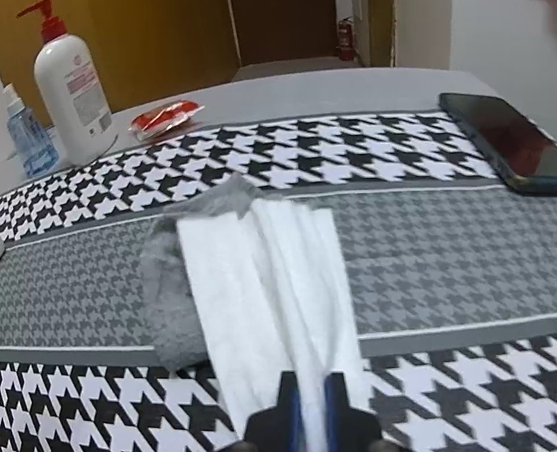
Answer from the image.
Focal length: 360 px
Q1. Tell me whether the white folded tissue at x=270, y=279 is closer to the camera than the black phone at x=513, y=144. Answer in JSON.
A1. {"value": true}

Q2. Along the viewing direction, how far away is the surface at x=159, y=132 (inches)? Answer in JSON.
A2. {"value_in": 13.1}

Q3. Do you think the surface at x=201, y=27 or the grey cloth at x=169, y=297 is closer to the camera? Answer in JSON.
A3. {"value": "grey cloth at x=169, y=297"}

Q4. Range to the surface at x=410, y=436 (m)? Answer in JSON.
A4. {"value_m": 0.102}

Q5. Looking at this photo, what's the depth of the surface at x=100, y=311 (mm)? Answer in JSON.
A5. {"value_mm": 176}

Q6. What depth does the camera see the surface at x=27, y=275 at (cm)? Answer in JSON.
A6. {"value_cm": 21.9}

